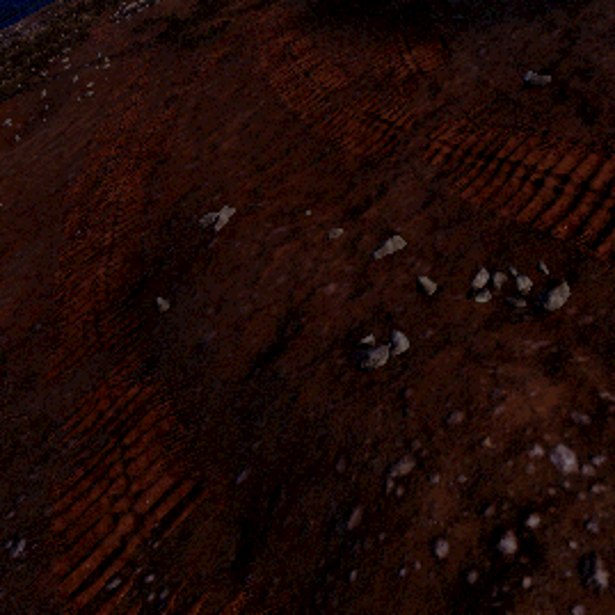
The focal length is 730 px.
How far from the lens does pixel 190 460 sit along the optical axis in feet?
12.2

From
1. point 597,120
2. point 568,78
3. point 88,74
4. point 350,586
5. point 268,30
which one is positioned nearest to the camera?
point 350,586

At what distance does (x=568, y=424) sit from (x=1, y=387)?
444 centimetres

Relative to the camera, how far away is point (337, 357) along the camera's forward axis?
361cm

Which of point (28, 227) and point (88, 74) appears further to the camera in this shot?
point (88, 74)

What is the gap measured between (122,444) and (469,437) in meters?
2.09

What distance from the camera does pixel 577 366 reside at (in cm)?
286

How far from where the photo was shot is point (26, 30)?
34.4m

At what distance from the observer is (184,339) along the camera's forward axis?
4.70 meters

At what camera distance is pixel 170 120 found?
9309mm

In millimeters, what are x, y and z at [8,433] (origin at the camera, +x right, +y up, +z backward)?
(-1787, -713, -5051)

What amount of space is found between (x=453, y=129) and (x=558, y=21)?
63.7 inches

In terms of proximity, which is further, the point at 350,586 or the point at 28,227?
the point at 28,227

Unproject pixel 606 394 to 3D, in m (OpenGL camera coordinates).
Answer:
(1.14, -0.32, -2.71)

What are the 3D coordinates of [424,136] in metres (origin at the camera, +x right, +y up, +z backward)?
(0.89, 1.31, -5.36)

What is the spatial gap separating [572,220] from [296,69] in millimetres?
5466

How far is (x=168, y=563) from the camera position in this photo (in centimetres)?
331

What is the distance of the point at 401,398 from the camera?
121 inches

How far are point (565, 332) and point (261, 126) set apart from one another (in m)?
5.13

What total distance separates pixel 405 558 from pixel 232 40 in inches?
409

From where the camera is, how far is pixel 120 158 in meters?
8.99

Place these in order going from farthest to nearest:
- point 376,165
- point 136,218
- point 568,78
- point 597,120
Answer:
point 136,218, point 376,165, point 568,78, point 597,120

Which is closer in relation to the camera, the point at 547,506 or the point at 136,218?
the point at 547,506
